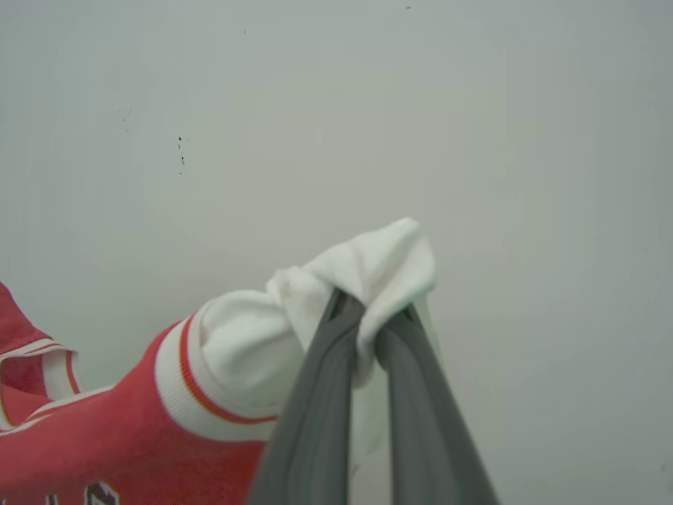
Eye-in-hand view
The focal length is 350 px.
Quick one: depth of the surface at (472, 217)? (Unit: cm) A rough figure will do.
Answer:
38
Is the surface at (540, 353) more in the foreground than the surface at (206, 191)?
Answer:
yes
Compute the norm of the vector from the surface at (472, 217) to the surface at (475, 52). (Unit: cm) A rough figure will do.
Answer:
18
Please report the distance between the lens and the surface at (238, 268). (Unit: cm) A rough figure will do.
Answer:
48
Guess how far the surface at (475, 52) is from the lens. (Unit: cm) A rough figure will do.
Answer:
35
